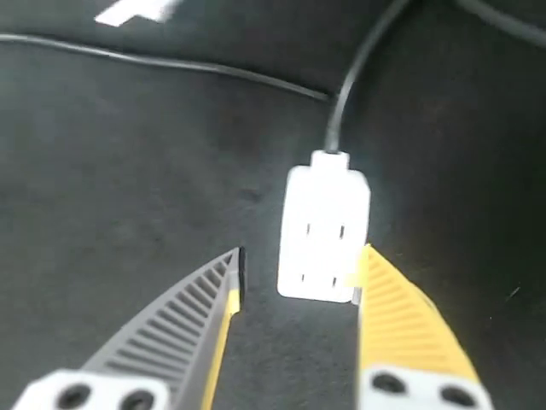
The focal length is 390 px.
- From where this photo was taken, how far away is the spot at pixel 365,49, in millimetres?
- 132 millimetres.
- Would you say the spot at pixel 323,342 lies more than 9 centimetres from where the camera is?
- Yep.
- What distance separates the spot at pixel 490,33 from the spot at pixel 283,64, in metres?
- 0.069 metres.
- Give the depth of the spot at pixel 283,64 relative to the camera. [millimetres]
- 135 millimetres.
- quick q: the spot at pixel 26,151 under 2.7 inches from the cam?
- Nope.
